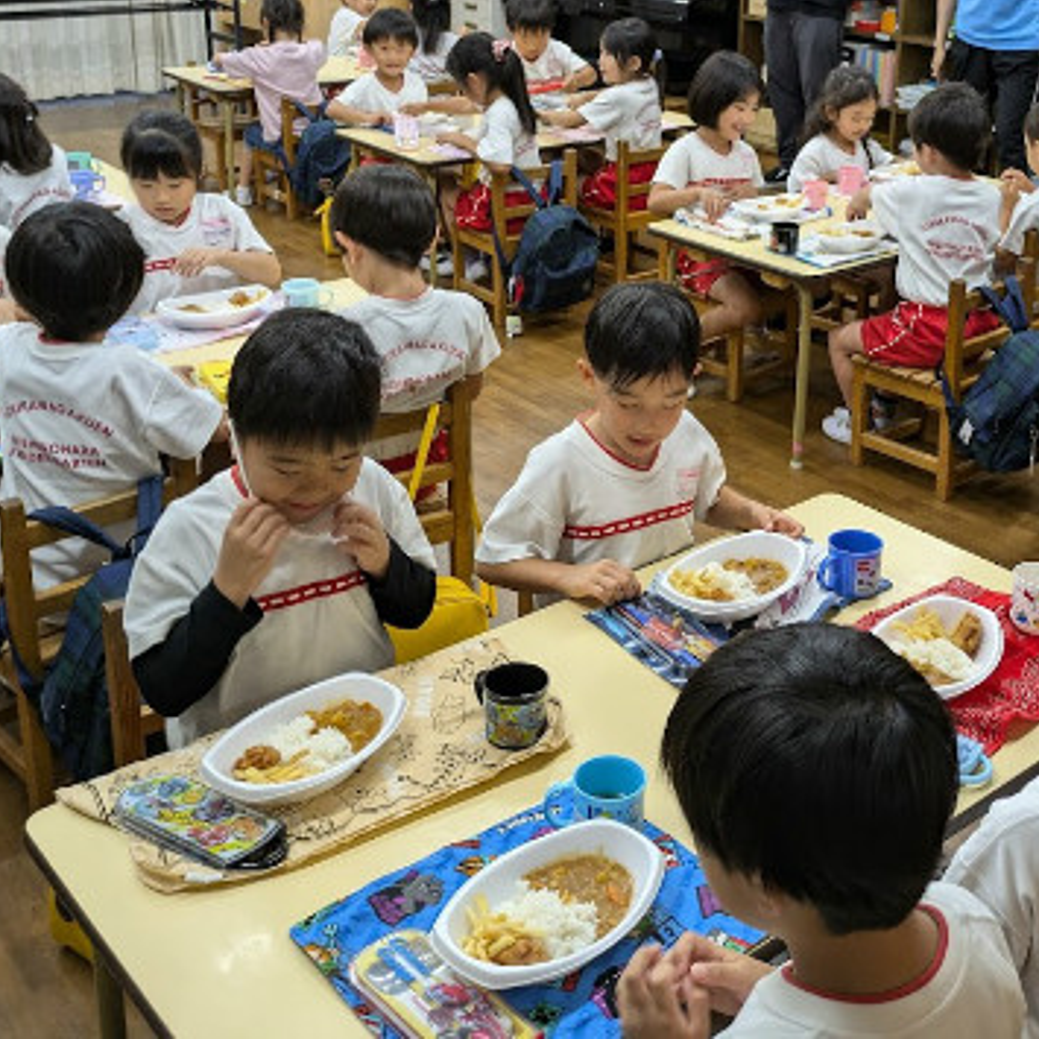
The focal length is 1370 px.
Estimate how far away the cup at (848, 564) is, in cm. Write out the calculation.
Edges: (851, 528), (851, 601)
Physical size ≈ 10.8 cm
Apparent size = 601 - 528 = 73 px
Distance = focal length * physical size / apparent size = 1370 * 10.8 / 73 = 202.7 cm
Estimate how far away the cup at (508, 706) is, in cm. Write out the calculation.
Edges: (512, 661), (512, 751)
Physical size ≈ 11.0 cm
Apparent size = 751 - 661 = 90 px
Distance = focal length * physical size / apparent size = 1370 * 11.0 / 90 = 167.4 cm
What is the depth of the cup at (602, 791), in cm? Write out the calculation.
Edges: (545, 799), (645, 799)
Physical size ≈ 11.4 cm
Apparent size = 645 - 545 = 100 px
Distance = focal length * physical size / apparent size = 1370 * 11.4 / 100 = 156.2 cm
